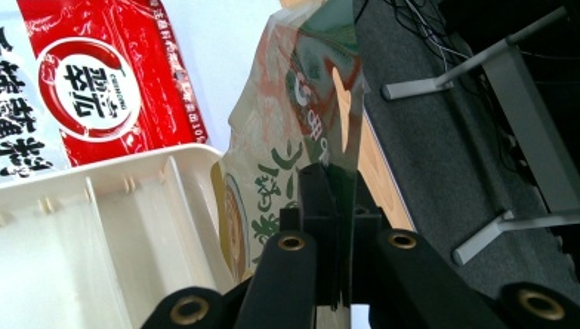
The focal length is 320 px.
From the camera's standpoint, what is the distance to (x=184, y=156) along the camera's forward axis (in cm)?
23.5

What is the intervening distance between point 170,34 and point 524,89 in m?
1.52

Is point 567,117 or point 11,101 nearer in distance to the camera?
point 11,101

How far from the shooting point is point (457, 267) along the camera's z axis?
1365 millimetres

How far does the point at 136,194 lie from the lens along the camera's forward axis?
246 mm

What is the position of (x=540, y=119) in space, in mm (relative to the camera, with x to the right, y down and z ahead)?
(1055, -190, 1316)

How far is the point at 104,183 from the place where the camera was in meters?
0.22

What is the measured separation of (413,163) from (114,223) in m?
1.38

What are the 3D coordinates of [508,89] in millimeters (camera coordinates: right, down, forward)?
(958, -328, 1379)

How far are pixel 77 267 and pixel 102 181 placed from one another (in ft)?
0.20

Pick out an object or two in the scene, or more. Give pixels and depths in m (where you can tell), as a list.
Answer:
- box wall (96, 184)
- packet (296, 123): 0.124 m

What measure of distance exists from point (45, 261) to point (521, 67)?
1659mm

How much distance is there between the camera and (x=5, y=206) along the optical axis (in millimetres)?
195

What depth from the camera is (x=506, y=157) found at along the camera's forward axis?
1.81 meters

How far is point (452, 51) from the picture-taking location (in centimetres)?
177.0

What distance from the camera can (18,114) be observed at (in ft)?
0.73

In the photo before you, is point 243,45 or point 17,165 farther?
point 243,45

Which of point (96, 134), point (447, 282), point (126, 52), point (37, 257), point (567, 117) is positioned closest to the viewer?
point (447, 282)
